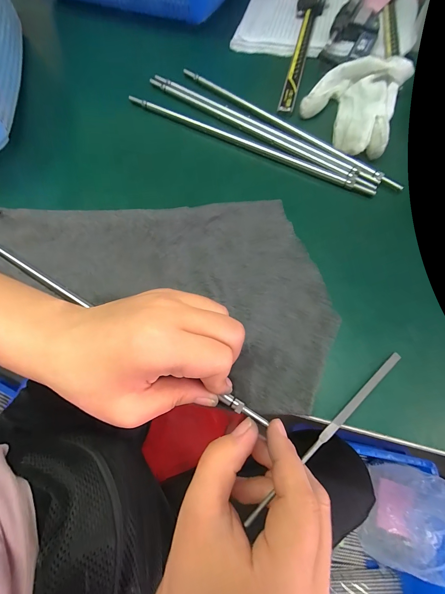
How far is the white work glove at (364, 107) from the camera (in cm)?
26.5
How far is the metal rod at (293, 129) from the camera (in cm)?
27.4
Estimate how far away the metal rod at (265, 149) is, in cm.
26.7
